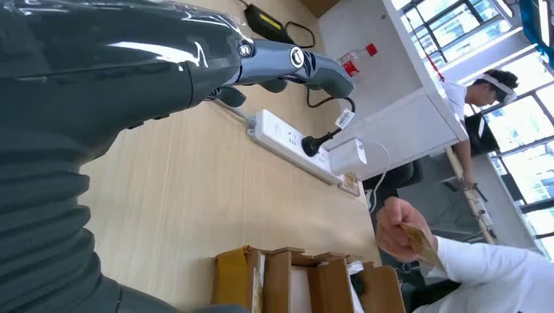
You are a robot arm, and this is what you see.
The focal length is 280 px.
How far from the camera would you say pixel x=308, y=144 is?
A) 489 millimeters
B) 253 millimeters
A
